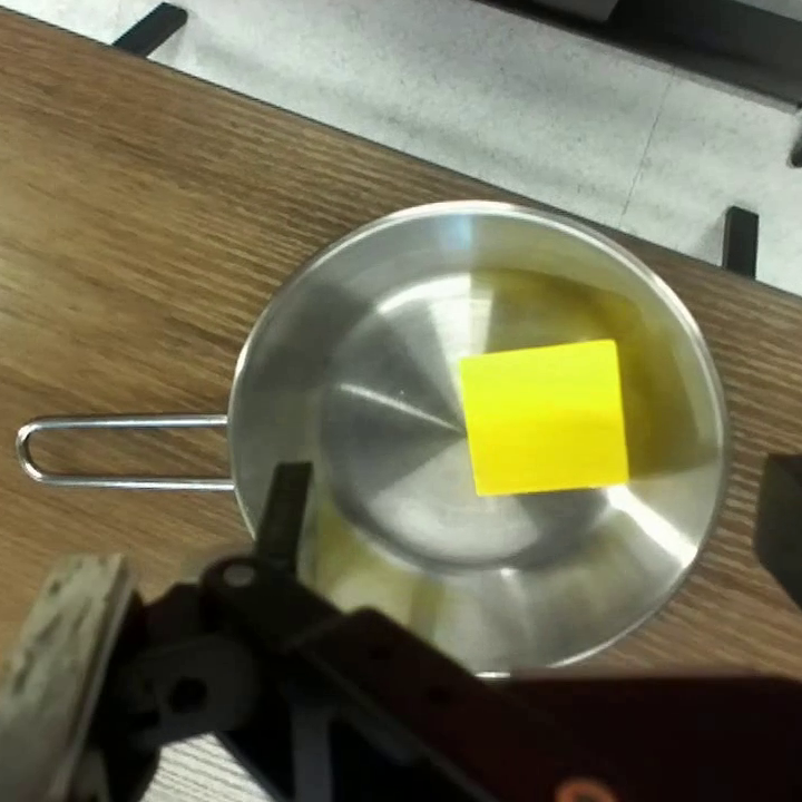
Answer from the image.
[request] Please compare the bright yellow block at (540,391) and the silver pan at (520,577) and say which is nearer to the camera.
[reply] The bright yellow block.
[request] How much is the distance from the bright yellow block at (540,391) to the silver pan at (520,577)?
[reply] 6.8 cm.
[request] From this photo, how wide is the bright yellow block at (540,391)?
[reply] 4.1 cm.
